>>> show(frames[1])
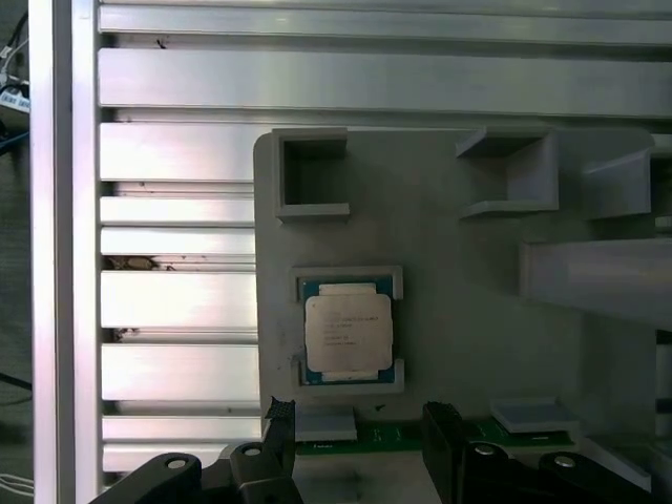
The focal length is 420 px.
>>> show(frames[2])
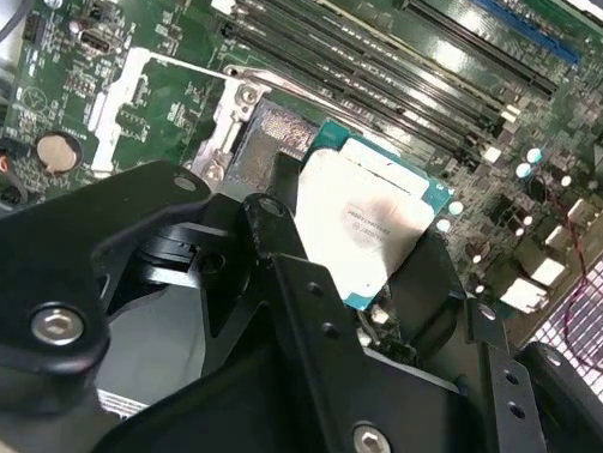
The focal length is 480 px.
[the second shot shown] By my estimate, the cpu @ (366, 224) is 148 mm from the camera.
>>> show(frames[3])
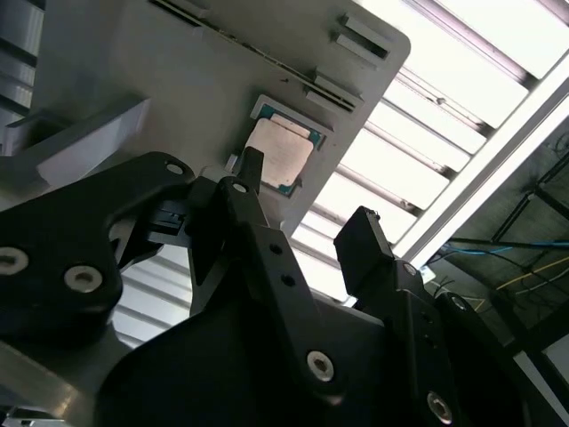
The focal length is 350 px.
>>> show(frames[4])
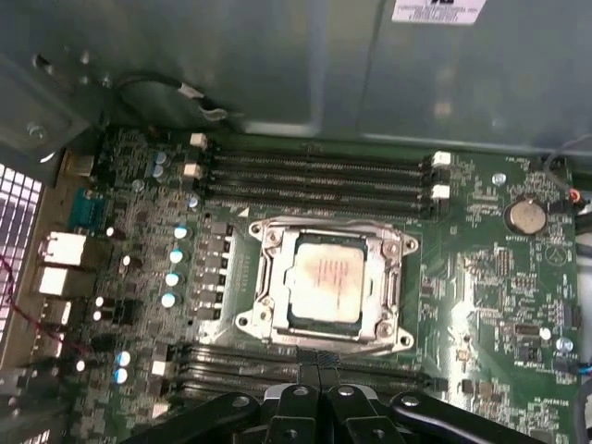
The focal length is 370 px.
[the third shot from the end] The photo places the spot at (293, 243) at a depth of 106 mm.
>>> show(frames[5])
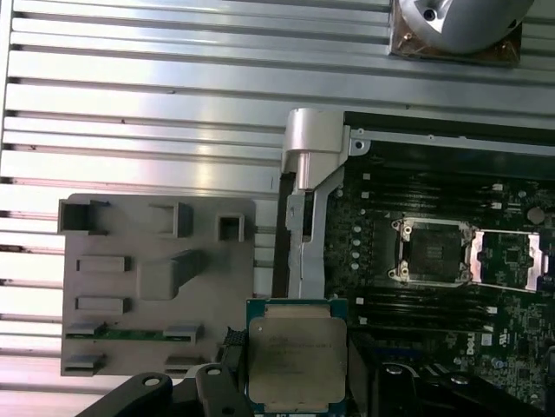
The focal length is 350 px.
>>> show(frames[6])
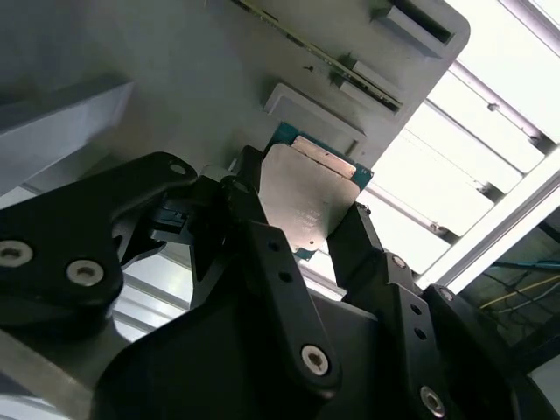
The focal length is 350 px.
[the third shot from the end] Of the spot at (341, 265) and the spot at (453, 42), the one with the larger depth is the spot at (341, 265).
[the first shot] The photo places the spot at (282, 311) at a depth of 219 mm.
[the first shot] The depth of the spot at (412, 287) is 222 mm.
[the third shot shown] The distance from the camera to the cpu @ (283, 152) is 248 mm.
